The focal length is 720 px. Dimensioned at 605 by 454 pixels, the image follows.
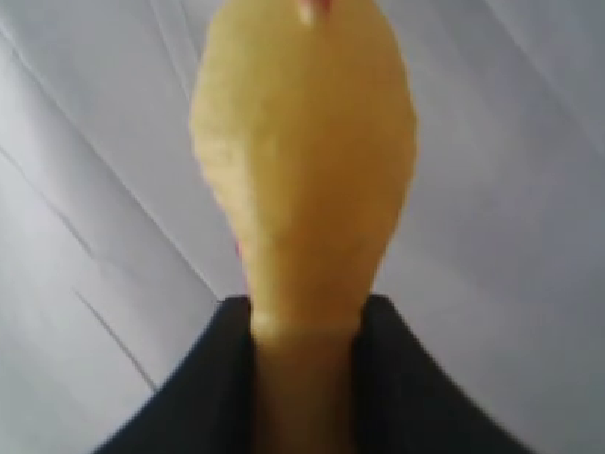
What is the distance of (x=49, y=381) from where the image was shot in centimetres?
63.4

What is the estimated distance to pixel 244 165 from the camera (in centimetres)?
9.7

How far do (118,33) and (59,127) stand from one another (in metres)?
0.091

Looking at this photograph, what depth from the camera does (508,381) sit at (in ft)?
1.707

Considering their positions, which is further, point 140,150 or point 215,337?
point 140,150

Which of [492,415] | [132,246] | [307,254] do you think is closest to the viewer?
[307,254]

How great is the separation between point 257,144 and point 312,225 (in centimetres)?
1.3

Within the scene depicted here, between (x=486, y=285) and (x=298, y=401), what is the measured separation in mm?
420

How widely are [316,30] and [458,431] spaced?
0.053 metres

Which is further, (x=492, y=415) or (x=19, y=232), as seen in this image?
(x=19, y=232)

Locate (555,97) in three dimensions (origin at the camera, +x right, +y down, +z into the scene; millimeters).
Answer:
(162, -83, 457)

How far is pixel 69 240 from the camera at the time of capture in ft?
1.937

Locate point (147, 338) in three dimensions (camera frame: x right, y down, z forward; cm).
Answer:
(-12.5, 8.9, 59.6)

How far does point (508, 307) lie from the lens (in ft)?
1.655

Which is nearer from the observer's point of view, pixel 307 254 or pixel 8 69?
pixel 307 254

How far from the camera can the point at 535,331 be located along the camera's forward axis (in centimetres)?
50.4

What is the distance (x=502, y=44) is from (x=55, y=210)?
14.47 inches

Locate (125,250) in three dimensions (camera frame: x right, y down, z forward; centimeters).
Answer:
(-14.0, 1.8, 57.9)

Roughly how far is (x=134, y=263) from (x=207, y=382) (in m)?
0.505

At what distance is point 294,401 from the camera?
10.4cm

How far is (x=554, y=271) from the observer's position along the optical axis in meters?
0.489

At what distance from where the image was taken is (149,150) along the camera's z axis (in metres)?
0.549

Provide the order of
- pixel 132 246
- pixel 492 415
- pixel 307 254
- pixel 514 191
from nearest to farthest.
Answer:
pixel 307 254
pixel 514 191
pixel 492 415
pixel 132 246
